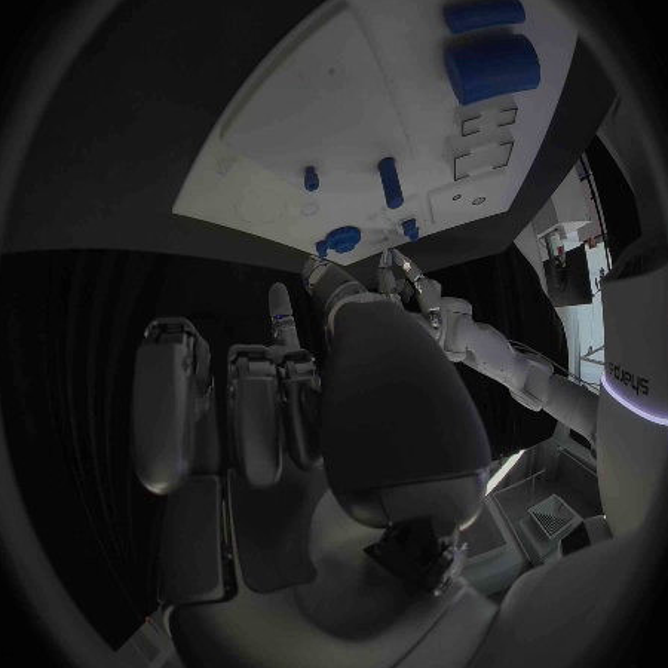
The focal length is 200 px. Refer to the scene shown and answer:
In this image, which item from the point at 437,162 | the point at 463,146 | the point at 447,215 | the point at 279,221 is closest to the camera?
the point at 463,146

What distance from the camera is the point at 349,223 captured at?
289mm

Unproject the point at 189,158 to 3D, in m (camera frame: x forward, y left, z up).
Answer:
(0.118, 0.123, 0.120)

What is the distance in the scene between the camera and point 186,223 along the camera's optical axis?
0.19 m

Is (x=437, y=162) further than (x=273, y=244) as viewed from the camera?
No

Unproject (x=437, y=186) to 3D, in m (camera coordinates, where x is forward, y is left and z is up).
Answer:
(0.217, -0.138, 0.155)

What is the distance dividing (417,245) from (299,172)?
1.227 ft

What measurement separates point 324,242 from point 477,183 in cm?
24.7

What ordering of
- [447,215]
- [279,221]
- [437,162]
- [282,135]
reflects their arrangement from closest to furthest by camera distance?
[282,135] < [437,162] < [279,221] < [447,215]

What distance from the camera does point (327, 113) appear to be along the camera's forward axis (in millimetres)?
103

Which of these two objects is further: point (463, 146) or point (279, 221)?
point (279, 221)

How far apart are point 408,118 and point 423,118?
0.046ft

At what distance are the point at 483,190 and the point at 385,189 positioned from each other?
18.9cm

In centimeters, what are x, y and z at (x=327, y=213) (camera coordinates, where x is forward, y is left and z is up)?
(25.1, 0.9, 13.0)

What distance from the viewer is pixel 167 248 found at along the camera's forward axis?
0.708 ft

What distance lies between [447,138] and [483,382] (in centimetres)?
140.7

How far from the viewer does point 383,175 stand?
0.516ft

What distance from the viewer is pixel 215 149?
116 millimetres

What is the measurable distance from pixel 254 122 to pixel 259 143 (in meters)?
0.02

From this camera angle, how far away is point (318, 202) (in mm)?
225

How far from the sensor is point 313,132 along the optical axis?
117 millimetres

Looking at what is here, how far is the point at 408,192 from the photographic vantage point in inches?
8.93

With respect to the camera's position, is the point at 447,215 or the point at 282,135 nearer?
the point at 282,135
